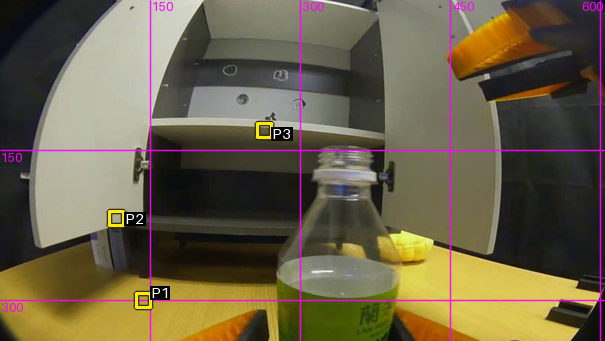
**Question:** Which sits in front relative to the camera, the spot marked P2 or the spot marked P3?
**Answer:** The spot marked P2.

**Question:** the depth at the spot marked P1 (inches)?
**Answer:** 10.8 inches.

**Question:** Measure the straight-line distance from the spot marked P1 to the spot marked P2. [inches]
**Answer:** 6.3 inches.

